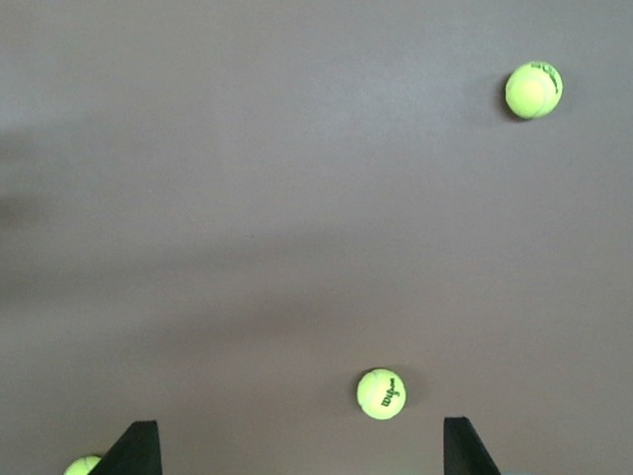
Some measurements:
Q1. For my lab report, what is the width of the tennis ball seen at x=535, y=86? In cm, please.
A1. 7 centimeters.

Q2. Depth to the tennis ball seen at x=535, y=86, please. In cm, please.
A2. 58 centimeters.

